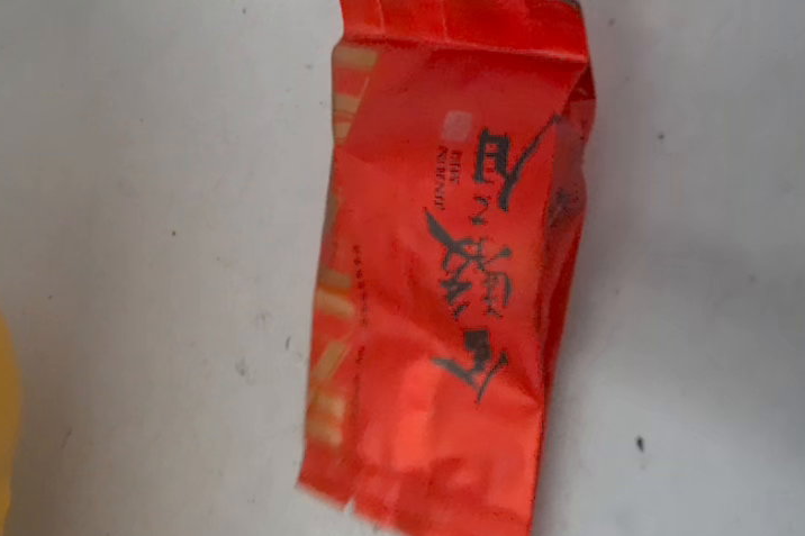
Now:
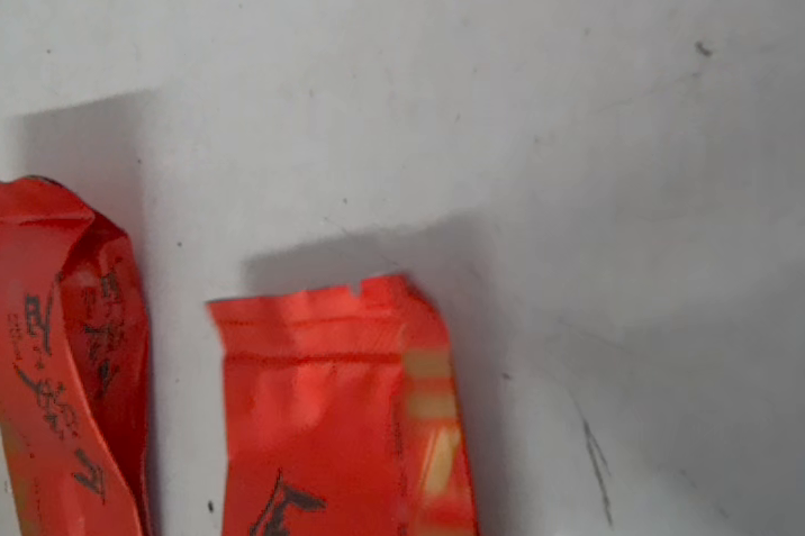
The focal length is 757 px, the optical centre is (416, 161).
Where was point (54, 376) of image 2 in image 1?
[492, 252]
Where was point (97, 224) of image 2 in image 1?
[583, 76]
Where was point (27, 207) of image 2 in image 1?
[485, 40]
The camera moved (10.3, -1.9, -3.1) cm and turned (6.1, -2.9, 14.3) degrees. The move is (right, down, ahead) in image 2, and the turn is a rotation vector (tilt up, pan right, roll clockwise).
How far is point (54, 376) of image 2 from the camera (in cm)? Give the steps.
Same point in image 1: (492, 252)
Lens distortion: small, but non-square pixels can throw off triangulation
Estimated depth: about 16.3 cm
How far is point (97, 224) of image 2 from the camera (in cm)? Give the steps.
Same point in image 1: (583, 76)
Lens distortion: small
With the camera's turn undone = (583, 76) rotated by (-6.1, 2.9, -14.3) degrees = (605, 112)
Disparity in x = 605 - 97 = 508 px
Pixels from centre = 605 - 416 = 189 px
Depth = (focal length * move right - pixels from centre * move ahead) / disparity = (757 * 10.3 - 189 * (-3.1)) / 508 = (7797.1 - (-585.9)) / 508 = 8383 / 508 = 16.5 cm
